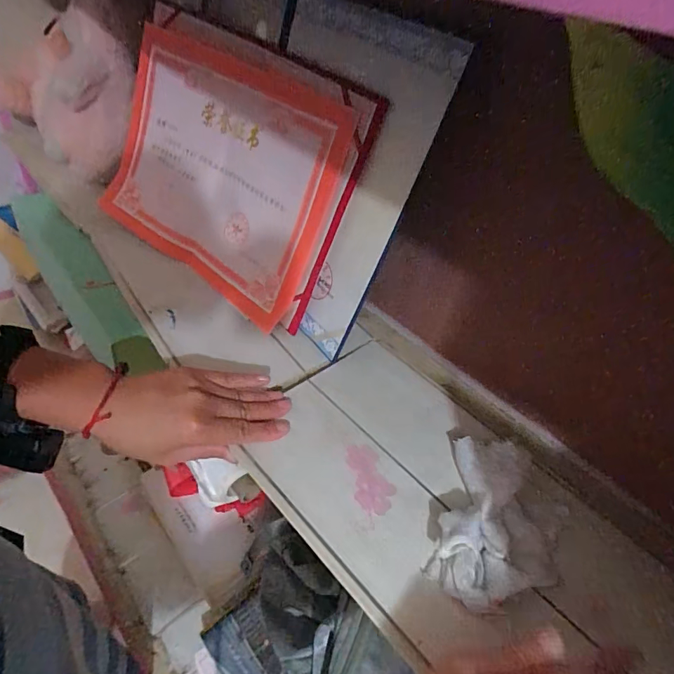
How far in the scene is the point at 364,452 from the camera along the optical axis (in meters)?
0.389

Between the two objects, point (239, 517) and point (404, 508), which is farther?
point (239, 517)

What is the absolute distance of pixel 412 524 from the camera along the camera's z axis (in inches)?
13.51

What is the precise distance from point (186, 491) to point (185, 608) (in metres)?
0.136

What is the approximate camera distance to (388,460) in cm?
38.6

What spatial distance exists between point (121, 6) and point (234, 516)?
67.7 cm

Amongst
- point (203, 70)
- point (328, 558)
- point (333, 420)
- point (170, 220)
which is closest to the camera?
point (328, 558)

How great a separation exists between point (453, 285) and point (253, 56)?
310 mm

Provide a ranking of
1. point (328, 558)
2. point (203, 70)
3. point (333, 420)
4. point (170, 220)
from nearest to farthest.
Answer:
point (328, 558)
point (333, 420)
point (203, 70)
point (170, 220)

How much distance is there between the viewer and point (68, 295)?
0.556m

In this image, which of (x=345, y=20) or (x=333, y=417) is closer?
(x=345, y=20)

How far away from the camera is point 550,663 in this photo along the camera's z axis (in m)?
0.239

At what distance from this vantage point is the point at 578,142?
13.28 inches

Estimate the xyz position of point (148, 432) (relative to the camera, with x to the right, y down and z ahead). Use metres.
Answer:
(-0.142, 0.072, 0.335)

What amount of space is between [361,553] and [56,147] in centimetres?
63.2

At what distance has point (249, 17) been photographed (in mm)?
443

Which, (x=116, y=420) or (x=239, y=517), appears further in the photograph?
(x=239, y=517)

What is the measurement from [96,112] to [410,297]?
44.2cm

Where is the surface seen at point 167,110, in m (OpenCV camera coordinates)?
(-0.195, -0.260, 0.512)

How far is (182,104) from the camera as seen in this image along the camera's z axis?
19.75 inches

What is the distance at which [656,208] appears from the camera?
392 mm

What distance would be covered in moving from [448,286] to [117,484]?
0.538 m

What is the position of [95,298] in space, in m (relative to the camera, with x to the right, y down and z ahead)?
(-0.287, -0.046, 0.529)
